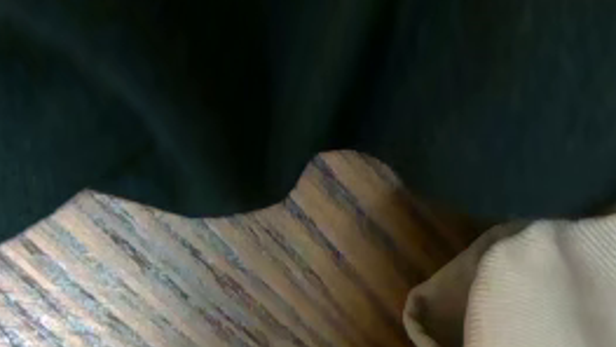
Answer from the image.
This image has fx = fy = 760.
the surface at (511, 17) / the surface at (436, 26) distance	0.8 centimeters
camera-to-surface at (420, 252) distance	9.1 centimeters
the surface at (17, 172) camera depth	9.2 centimeters
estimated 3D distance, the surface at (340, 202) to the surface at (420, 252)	1.1 centimeters
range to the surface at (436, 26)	8.0 centimeters
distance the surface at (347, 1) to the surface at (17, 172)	4.1 centimeters
